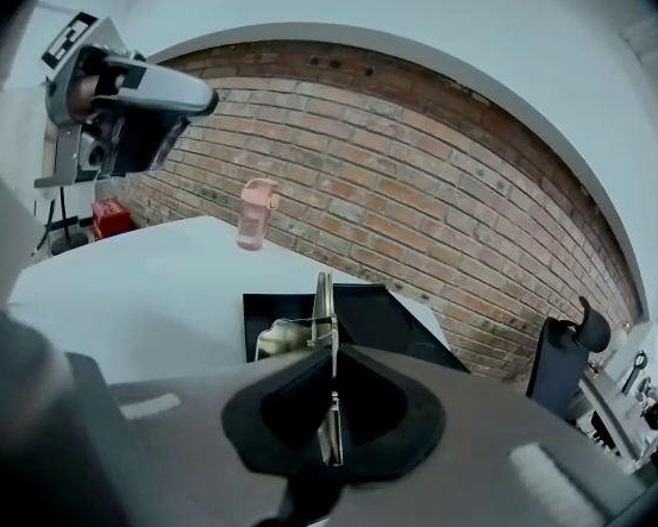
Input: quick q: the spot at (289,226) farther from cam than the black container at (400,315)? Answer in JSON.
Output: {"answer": true}
